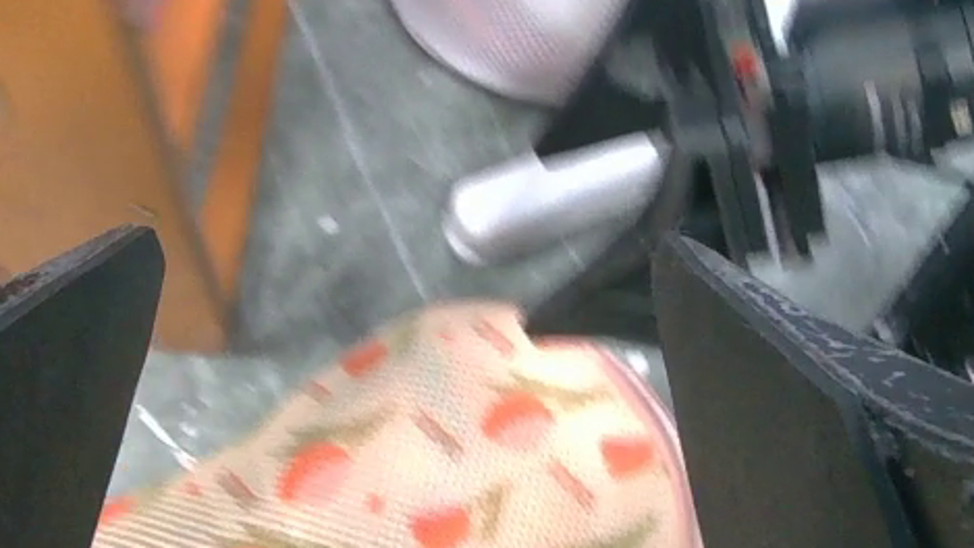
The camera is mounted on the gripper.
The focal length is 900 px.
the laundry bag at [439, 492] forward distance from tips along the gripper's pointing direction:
31mm
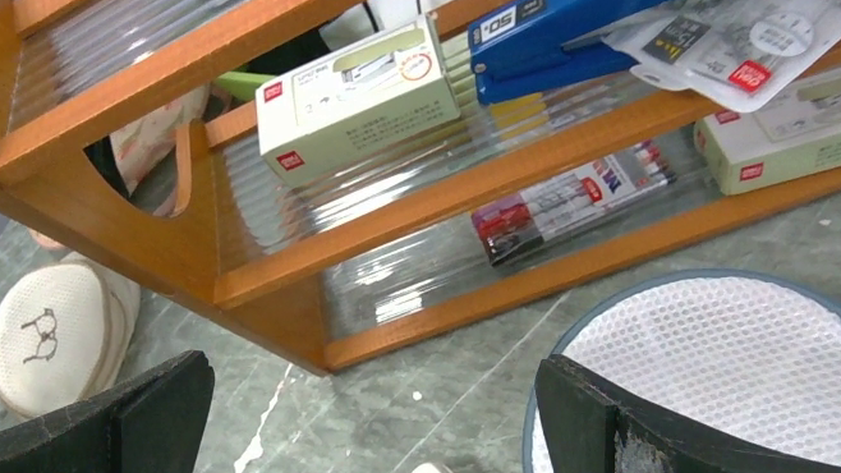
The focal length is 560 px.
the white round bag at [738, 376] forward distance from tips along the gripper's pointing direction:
44mm
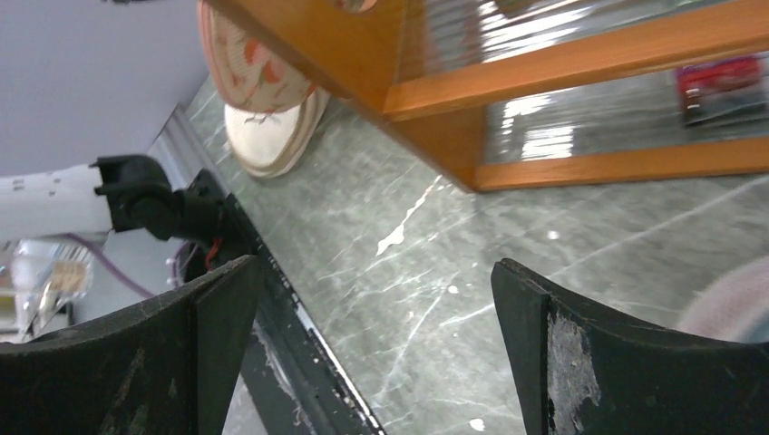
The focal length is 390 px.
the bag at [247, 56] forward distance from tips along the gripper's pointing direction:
243mm
